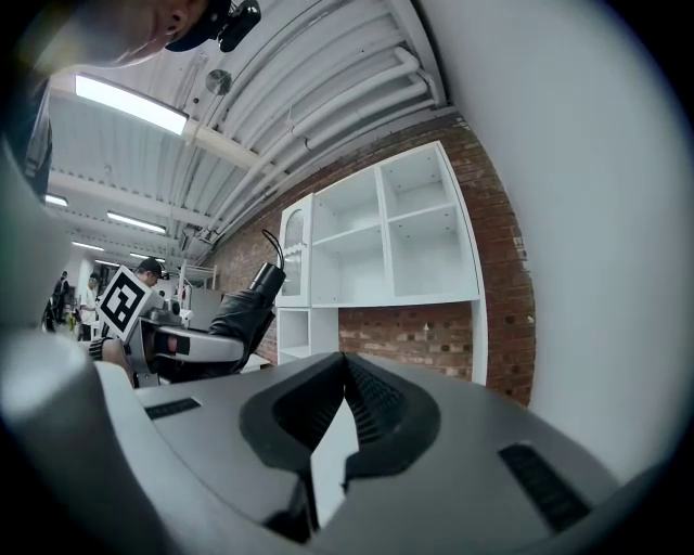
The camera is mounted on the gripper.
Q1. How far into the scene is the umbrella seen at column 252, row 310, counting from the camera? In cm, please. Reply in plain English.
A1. The umbrella seen at column 252, row 310 appears at a camera distance of 17.3 cm.

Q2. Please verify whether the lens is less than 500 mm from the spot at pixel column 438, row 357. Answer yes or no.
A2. no

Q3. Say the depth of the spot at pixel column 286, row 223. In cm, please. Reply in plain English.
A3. The spot at pixel column 286, row 223 is at a depth of 97.3 cm.

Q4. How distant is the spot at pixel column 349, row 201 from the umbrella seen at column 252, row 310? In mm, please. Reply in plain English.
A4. The spot at pixel column 349, row 201 lies at a distance from the umbrella seen at column 252, row 310 of about 914 mm.

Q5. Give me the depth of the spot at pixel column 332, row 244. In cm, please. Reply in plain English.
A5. From the viewpoint of this photo, the spot at pixel column 332, row 244 is 83.4 cm away.

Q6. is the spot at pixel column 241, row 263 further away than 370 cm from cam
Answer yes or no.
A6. no

